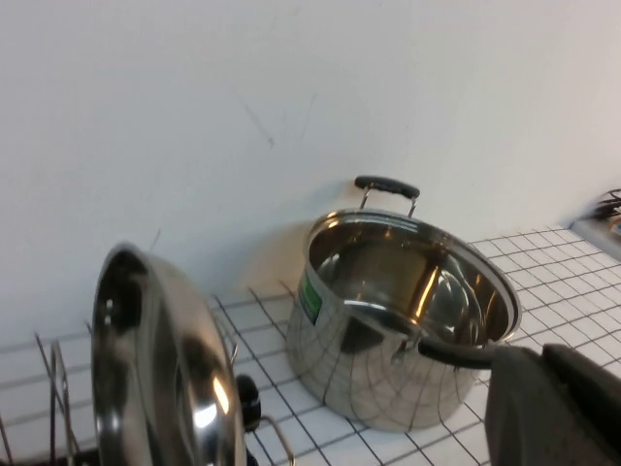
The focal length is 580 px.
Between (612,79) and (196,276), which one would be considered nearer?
(196,276)

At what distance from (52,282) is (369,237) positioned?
1.146 feet

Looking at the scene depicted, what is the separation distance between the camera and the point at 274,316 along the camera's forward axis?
2.288 ft

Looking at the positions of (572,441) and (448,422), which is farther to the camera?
(448,422)

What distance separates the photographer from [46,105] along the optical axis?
46.8cm

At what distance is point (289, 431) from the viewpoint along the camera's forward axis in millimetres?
559

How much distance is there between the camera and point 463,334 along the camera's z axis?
0.65 meters

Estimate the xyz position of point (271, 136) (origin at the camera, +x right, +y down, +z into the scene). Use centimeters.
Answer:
(-3.7, -10.9, 60.9)

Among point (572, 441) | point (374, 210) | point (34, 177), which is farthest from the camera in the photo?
point (374, 210)

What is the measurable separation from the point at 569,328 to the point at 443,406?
1.201ft

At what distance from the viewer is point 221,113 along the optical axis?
0.56 metres

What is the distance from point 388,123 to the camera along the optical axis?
69.7 cm

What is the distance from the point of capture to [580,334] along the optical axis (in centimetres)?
84.0

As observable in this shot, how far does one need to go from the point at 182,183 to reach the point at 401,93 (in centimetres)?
27.5

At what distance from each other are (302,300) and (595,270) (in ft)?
2.25

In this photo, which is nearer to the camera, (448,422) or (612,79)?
(448,422)

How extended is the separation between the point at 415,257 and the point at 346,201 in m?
0.11

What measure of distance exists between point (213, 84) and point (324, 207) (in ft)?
0.77

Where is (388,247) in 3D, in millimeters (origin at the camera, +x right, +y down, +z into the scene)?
(99, 8, 710)

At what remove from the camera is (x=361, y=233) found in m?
0.70

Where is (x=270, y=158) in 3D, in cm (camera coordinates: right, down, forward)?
(-3.9, -8.8, 62.6)

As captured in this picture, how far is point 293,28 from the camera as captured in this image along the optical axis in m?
0.55

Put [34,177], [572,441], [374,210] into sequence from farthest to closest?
[374,210]
[34,177]
[572,441]
